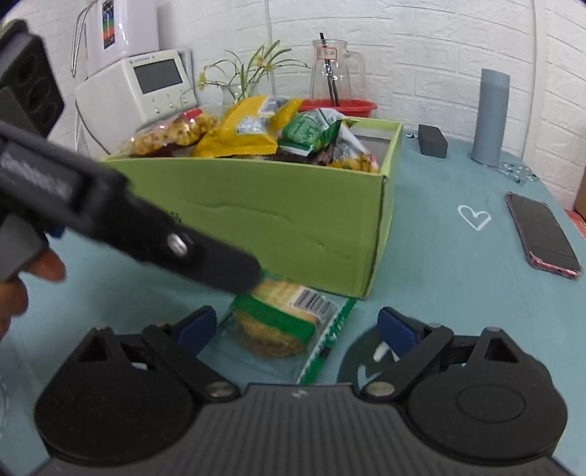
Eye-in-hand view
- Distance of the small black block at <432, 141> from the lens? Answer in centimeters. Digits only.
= 42.6
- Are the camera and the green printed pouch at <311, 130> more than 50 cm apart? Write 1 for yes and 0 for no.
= 0
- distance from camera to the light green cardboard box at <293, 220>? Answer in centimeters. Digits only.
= 16.0
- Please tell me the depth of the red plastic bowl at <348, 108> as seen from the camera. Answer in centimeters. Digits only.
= 47.2
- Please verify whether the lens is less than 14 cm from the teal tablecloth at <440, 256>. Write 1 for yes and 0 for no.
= 0
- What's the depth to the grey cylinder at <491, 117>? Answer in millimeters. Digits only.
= 369
